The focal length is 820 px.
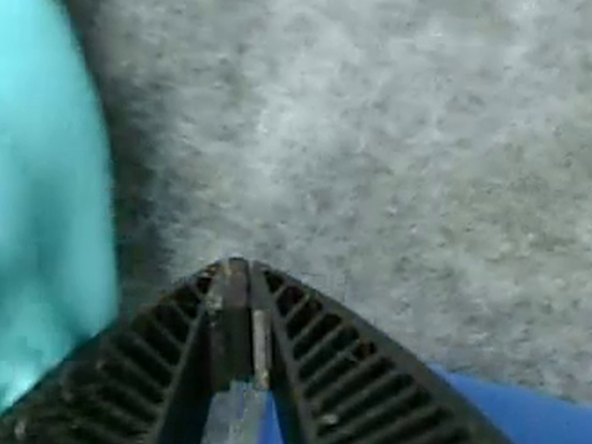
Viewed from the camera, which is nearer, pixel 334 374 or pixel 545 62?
pixel 334 374

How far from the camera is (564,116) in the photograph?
13.2 centimetres

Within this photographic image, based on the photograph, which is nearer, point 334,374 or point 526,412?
point 334,374

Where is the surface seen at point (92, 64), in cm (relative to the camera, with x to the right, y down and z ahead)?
(-3.2, -2.5, 12.6)

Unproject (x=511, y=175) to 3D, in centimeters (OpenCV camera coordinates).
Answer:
(3.5, -0.8, 13.4)

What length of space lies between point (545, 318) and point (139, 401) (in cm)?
7.5

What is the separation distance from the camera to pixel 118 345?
0.105 metres

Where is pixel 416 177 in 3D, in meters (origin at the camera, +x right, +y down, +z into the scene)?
(0.019, -0.007, 0.133)

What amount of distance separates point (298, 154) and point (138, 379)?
0.046 metres

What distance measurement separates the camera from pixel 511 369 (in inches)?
5.62

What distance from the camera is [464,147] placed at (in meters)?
0.132

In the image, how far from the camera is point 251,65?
0.126m

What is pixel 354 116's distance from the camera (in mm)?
129

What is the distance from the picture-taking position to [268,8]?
124 millimetres

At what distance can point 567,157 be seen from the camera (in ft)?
0.440

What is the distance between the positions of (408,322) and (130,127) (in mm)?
56

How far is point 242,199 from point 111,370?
40 millimetres

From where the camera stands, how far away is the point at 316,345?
11.0 cm

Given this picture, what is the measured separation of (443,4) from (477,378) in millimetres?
62

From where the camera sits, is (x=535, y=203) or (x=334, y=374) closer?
(x=334, y=374)

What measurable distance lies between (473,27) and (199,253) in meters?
0.057
